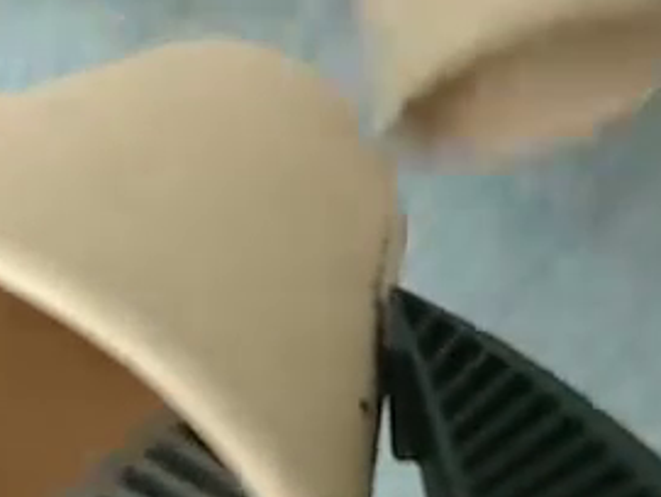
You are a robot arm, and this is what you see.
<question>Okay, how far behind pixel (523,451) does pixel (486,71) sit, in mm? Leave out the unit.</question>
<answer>181</answer>
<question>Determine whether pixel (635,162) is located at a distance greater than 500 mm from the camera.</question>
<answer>No.</answer>
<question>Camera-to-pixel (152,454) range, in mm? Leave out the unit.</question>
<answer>100</answer>
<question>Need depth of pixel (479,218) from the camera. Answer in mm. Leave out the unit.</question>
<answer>284</answer>
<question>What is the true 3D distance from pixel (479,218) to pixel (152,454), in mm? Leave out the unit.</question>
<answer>193</answer>
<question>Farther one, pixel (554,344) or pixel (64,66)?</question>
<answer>pixel (64,66)</answer>
